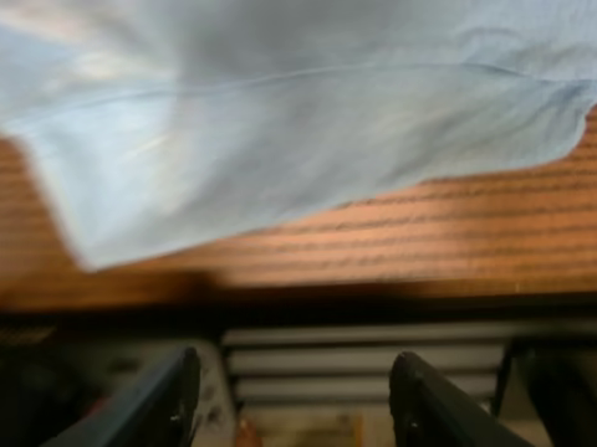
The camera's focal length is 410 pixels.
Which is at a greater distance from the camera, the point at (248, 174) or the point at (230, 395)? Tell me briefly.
The point at (230, 395) is deeper.

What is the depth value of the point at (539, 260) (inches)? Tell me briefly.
6.8 in from the camera.

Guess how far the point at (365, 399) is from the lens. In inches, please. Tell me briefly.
Close to 7.7 in.

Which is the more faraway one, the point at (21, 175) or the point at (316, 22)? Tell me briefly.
The point at (21, 175) is more distant.

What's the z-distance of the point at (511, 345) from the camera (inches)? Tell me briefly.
6.8 in, roughly.

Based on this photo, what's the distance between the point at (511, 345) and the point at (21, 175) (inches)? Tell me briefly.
Estimated: 8.7 in.

